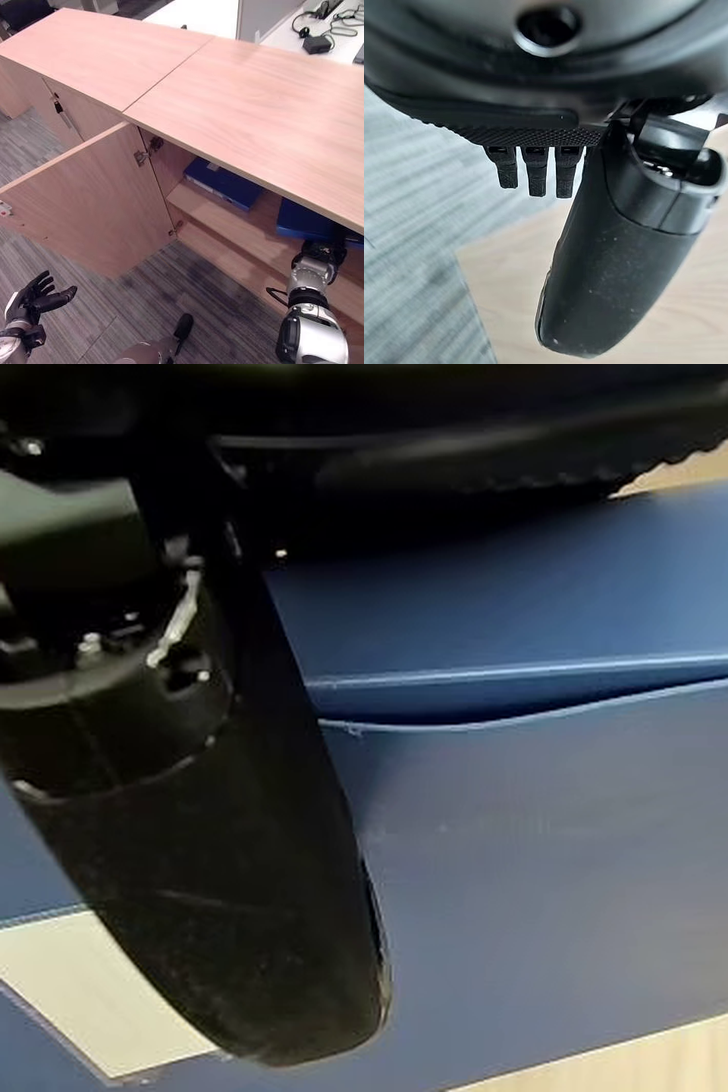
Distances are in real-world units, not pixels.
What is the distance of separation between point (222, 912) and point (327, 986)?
0.019m

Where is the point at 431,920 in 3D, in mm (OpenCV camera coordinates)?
(14, 40, 128)

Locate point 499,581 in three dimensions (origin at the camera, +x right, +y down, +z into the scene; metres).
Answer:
(0.020, -0.022, 0.094)

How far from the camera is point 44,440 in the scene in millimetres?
47

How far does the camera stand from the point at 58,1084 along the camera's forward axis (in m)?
0.150

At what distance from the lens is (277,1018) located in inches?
2.97

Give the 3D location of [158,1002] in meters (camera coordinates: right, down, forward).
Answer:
(-0.044, 0.058, 0.128)

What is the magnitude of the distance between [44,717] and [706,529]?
3.96 inches

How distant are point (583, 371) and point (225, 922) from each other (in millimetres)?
58

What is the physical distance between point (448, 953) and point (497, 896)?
25 millimetres

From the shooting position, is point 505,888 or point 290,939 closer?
point 290,939

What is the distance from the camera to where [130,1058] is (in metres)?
0.146

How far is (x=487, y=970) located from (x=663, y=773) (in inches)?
2.94

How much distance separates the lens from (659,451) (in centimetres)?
5.7

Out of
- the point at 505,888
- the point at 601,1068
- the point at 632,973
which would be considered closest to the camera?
the point at 505,888

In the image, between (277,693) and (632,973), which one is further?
(632,973)

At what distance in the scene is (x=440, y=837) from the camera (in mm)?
106

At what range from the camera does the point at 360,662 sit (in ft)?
0.261

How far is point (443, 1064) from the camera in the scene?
19.2 centimetres

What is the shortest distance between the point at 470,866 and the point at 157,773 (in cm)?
7.7

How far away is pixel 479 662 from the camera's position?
8.0 centimetres

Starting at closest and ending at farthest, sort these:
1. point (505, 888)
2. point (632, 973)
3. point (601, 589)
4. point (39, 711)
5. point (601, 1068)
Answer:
point (39, 711), point (601, 589), point (505, 888), point (632, 973), point (601, 1068)

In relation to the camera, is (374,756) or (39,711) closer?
(39,711)
